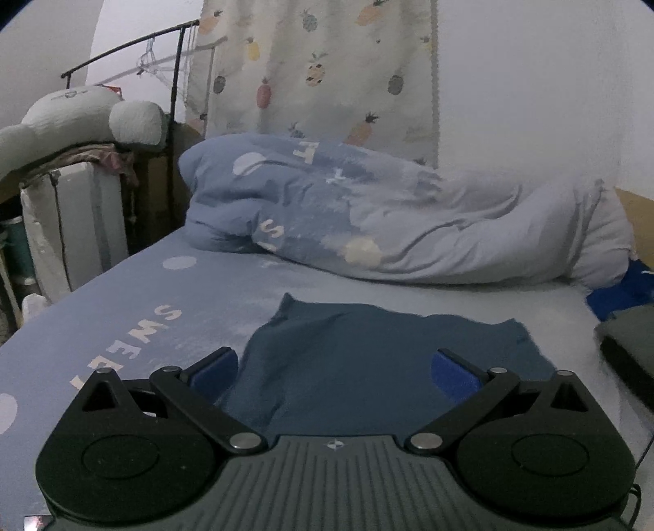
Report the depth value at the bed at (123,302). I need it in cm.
51.0cm.
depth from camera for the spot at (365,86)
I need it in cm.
104.6cm.
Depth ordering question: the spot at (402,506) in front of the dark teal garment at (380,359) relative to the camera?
Yes.
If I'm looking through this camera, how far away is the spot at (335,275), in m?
0.695m.
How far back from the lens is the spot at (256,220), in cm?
71.5cm.
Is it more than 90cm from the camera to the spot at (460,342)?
No.
